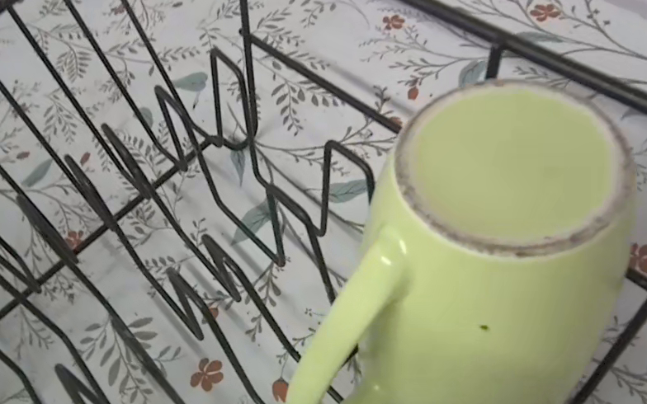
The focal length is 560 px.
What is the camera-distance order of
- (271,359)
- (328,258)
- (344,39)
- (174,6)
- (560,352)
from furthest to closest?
(174,6)
(344,39)
(328,258)
(271,359)
(560,352)

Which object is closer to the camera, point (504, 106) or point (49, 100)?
point (504, 106)

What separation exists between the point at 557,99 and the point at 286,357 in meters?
0.161

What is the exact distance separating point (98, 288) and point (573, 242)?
0.831 feet

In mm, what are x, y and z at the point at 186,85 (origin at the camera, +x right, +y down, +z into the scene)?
(-98, -73, 400)

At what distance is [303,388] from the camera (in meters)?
0.166

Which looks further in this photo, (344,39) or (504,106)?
(344,39)

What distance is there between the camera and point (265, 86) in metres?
0.389

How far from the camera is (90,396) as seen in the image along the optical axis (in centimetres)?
26.3

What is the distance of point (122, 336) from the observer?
27.7cm

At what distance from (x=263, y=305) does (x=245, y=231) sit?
0.123ft

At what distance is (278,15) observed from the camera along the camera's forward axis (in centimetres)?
43.3

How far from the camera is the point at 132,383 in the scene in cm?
26.5

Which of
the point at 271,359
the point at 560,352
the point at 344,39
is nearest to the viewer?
the point at 560,352

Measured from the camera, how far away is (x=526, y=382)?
0.538ft

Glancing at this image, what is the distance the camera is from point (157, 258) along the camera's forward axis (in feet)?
1.021

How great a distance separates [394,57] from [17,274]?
0.267m

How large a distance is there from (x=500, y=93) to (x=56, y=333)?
0.248 m

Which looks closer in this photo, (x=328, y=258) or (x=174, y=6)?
(x=328, y=258)

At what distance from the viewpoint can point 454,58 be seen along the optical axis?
380 millimetres

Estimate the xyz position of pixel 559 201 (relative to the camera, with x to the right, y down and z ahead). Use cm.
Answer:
(5.7, 0.1, 14.5)

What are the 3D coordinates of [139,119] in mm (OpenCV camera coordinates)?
(-125, -50, 374)

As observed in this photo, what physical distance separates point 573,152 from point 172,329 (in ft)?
0.678
